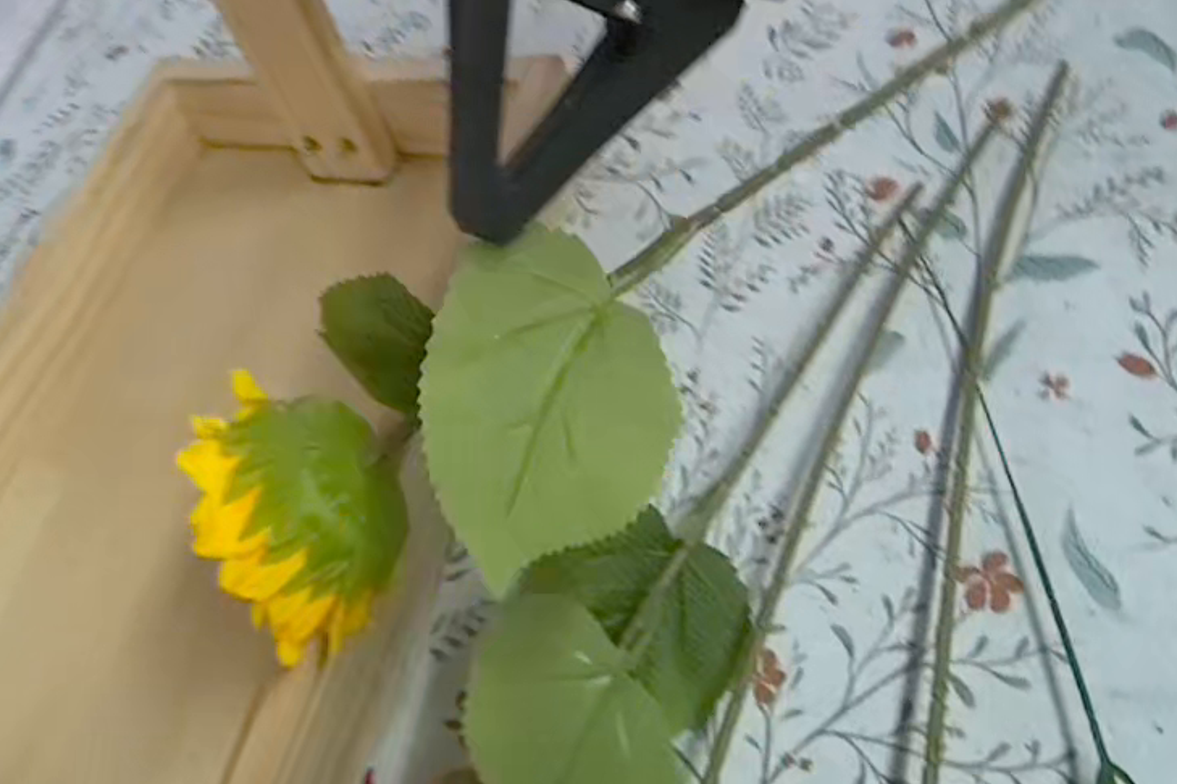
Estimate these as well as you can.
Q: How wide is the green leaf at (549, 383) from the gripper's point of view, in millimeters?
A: 59 mm
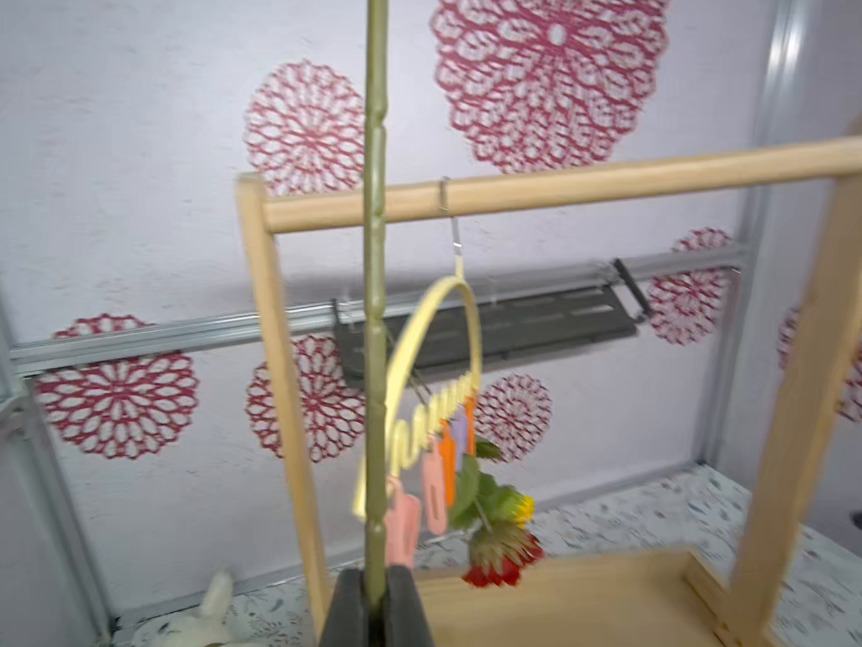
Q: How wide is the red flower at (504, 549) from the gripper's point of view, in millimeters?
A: 77 mm
